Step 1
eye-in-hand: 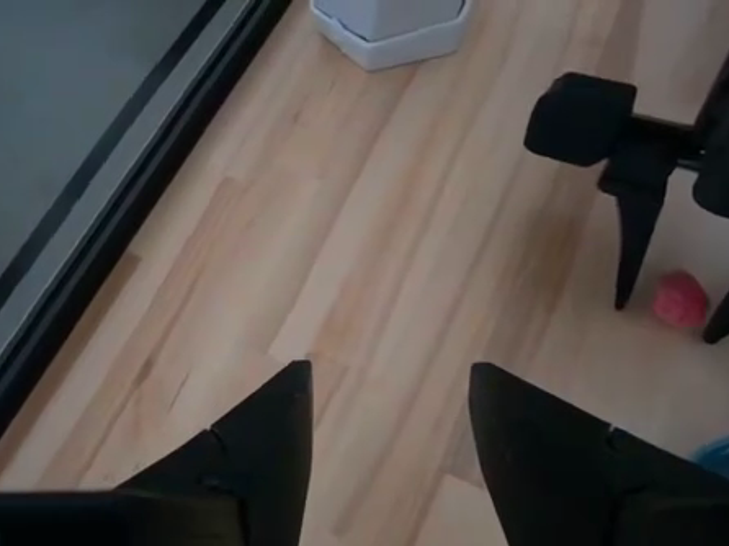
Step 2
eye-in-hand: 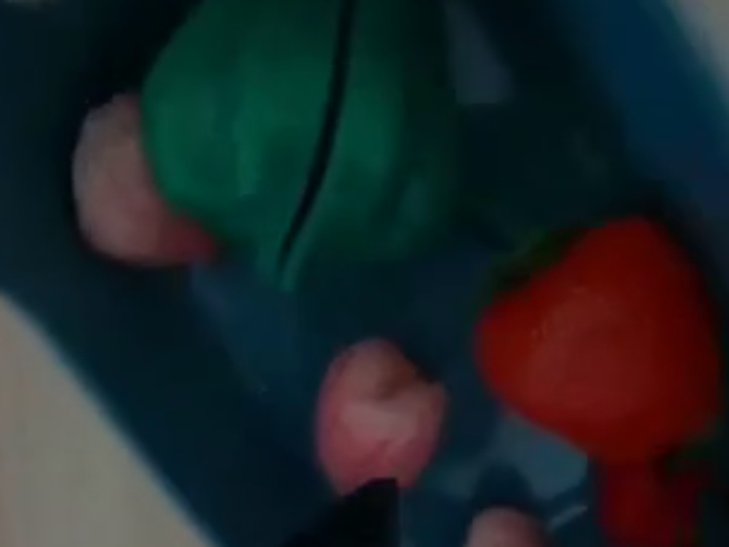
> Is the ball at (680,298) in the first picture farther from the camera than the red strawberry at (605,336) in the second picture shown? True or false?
True.
